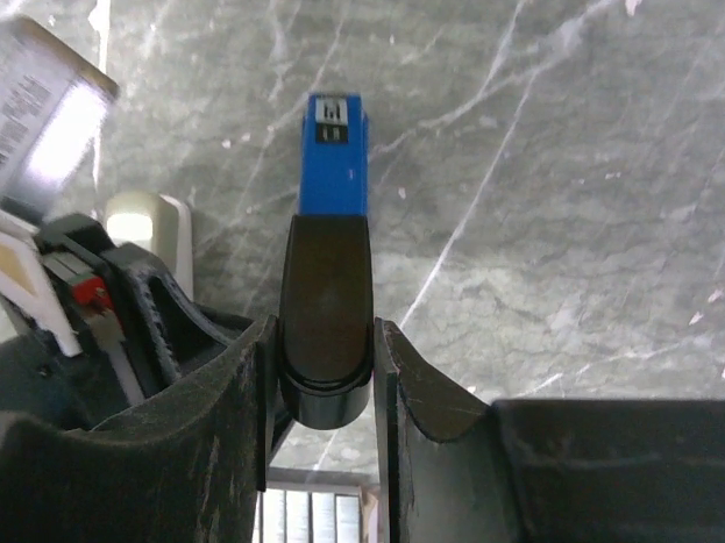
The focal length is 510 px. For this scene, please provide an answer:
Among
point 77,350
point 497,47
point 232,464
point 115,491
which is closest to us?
point 115,491

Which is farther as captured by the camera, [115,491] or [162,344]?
[162,344]

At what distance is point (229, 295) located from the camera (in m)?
0.27

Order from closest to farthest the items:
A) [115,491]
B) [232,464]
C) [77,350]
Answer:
[115,491], [232,464], [77,350]

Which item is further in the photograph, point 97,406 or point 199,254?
point 199,254

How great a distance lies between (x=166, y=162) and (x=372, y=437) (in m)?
0.18

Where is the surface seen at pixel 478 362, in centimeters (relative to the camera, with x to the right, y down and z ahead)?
(6.0, 4.7, 26.5)

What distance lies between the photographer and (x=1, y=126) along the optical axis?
0.343 feet

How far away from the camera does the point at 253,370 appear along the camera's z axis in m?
0.12

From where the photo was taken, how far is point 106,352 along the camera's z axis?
0.445 feet

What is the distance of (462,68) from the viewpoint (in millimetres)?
249

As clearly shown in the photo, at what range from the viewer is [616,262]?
0.842 ft

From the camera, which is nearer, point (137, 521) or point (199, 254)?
point (137, 521)

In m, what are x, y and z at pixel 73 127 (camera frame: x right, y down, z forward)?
(-0.067, -0.033, 0.114)

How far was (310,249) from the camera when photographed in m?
0.16

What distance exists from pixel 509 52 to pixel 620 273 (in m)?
0.12

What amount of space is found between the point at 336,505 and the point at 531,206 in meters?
0.19

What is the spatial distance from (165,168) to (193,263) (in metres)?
0.05

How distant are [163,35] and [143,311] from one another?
0.583 feet

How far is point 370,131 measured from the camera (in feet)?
0.83

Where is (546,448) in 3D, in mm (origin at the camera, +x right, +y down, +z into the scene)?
(13, 12, 36)

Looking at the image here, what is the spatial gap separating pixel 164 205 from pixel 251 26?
101 millimetres

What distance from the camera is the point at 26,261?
0.386 ft
